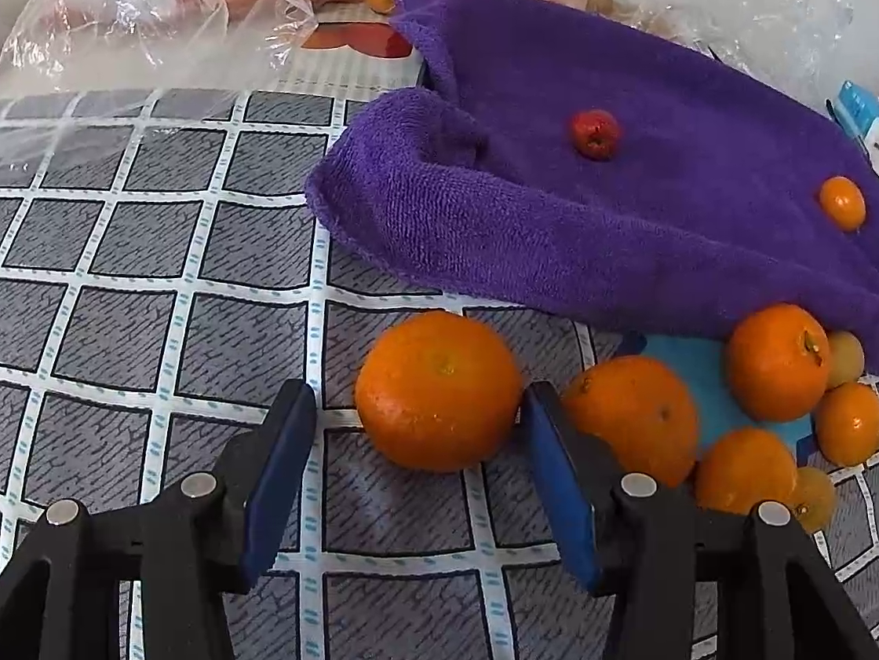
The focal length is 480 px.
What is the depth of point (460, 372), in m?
0.104
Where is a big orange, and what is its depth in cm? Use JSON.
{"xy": [438, 390], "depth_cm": 10.1}
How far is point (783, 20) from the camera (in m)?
0.297
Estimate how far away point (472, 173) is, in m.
0.130
